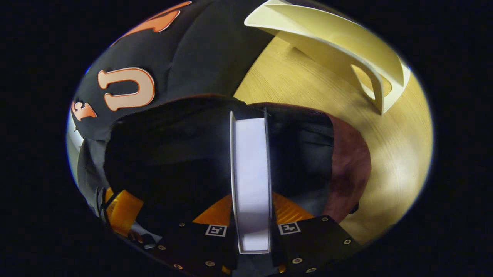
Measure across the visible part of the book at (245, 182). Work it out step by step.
Real span ≈ 3.7 cm
Endpoints: (231, 183), (271, 181)
Span in pixels = √((271 − 231)² + (183 − 181)²) = 40 px
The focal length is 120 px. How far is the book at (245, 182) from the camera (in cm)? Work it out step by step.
Distance from the camera = focal length × real span / span in pixels = 120 × 3.7 / 40 = 11.1 cm
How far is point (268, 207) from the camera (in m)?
0.10
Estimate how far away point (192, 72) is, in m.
0.35
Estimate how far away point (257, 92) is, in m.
0.40
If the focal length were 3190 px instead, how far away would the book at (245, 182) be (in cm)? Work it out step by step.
Distance from the camera = focal length × real span / span in pixels = 3190 × 3.7 / 40 = 295.1 cm
